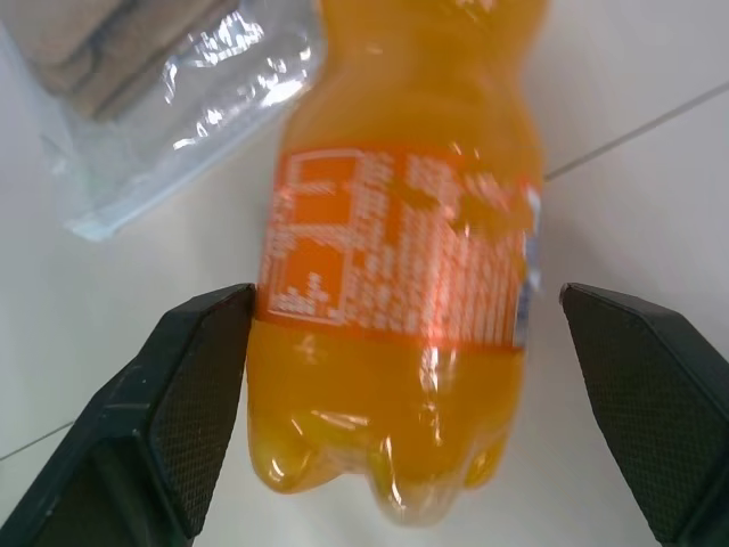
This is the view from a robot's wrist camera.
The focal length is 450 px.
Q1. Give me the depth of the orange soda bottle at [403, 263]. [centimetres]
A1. That's 7.6 centimeters.

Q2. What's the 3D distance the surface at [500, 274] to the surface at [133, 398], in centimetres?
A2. Approximately 6.2 centimeters.

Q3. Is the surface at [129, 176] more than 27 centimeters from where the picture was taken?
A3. No

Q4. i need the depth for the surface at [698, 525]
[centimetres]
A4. Depth: 6.2 centimeters.

